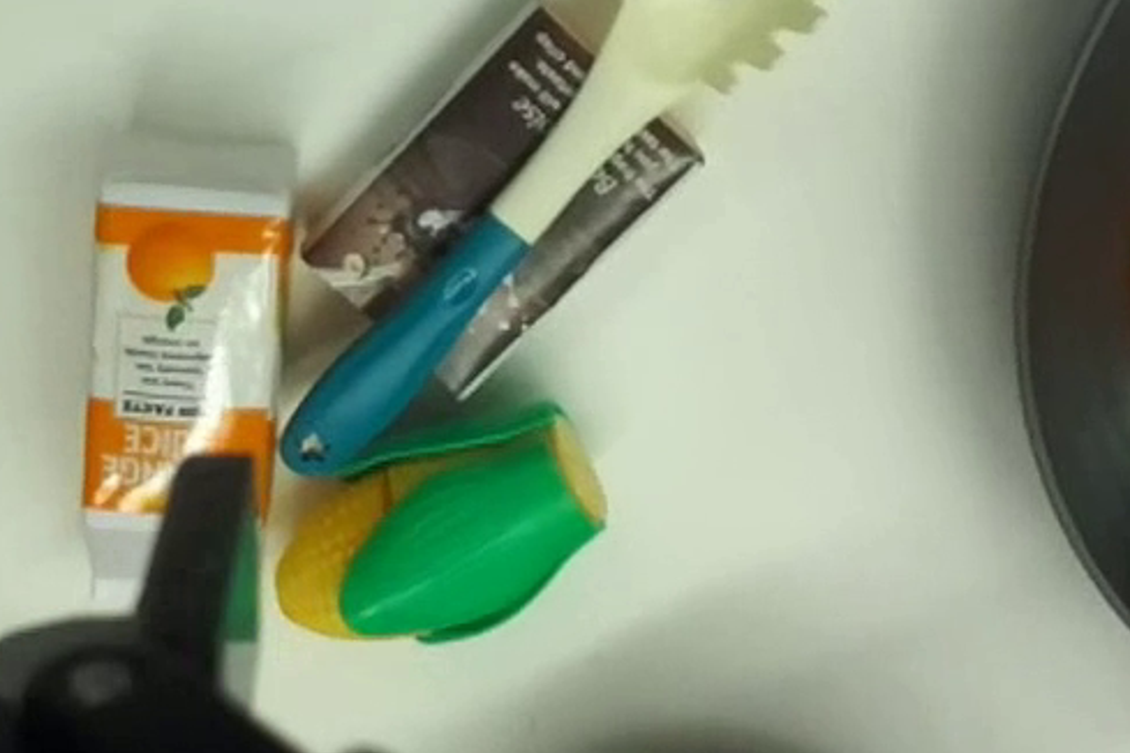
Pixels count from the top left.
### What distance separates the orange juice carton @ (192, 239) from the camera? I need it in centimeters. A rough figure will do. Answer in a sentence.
The orange juice carton @ (192, 239) has a depth from the camera of 33 cm.

